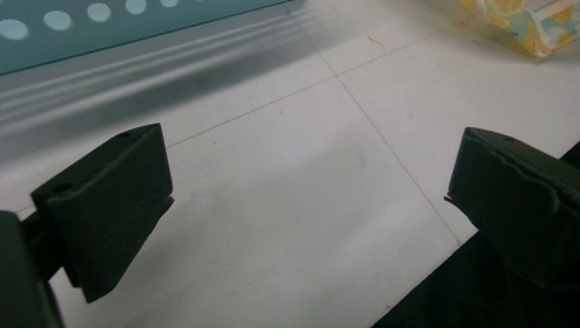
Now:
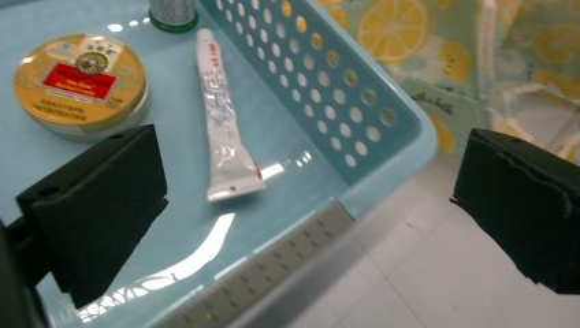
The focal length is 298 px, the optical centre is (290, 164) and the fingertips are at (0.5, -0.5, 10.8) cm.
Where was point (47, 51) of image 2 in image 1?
out of view
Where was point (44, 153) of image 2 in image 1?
out of view
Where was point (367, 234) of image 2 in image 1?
[322, 37]
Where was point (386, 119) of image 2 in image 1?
out of view
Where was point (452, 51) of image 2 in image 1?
out of view
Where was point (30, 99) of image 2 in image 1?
out of view
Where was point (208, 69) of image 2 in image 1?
out of view
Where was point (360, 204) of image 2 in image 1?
out of view
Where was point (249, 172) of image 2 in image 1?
out of view
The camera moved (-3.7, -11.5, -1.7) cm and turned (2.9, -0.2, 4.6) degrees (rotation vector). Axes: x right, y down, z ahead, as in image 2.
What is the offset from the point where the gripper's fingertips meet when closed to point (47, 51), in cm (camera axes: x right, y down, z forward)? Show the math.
Match in image 1: out of view, so can't triangulate
Estimated depth: about 18.3 cm
Right of the camera: about -15.1 cm
Down from the camera: about -7.0 cm
Offset = (right, down, depth) - fingertips = (-15.1, -7.0, 18.3) - (0.5, -0.5, 10.8) = (-15.6, -6.5, 7.5) cm
Between the fingers? no
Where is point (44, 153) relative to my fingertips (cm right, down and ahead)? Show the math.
Match in image 1: out of view, so can't triangulate
Estimated depth: about 17.8 cm
Right of the camera: about -14.9 cm
Down from the camera: about -0.6 cm
Offset = (right, down, depth) - fingertips = (-14.9, -0.6, 17.8) - (0.5, -0.5, 10.8) = (-15.4, -0.1, 7.0) cm
Between the fingers? no
